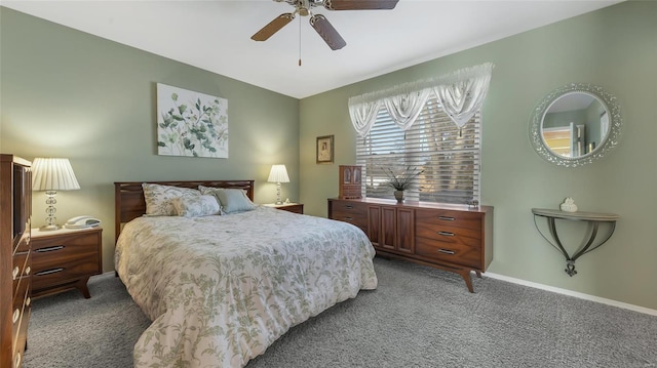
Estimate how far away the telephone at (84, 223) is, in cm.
247.7
